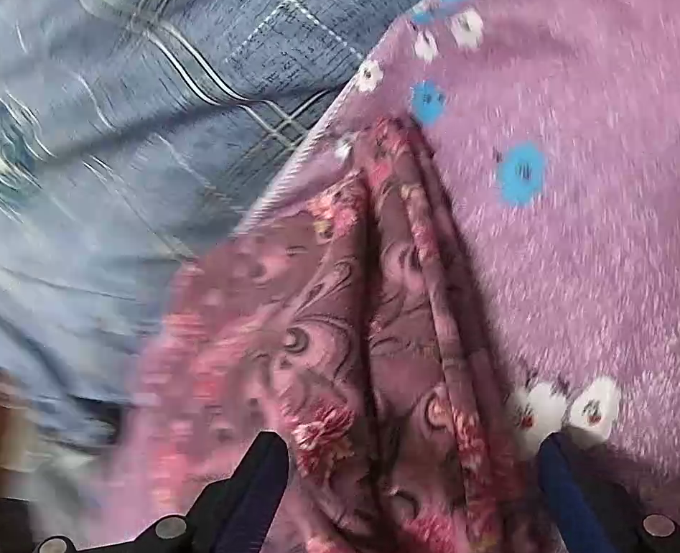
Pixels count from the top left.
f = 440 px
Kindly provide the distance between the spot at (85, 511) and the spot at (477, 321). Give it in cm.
66.5 centimeters

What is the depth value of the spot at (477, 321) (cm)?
14.8 centimeters

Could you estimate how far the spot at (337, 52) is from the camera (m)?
0.240 meters

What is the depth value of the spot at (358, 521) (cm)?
11.3 centimeters

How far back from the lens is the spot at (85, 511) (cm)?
52.0 centimeters

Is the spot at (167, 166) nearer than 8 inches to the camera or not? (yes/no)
No

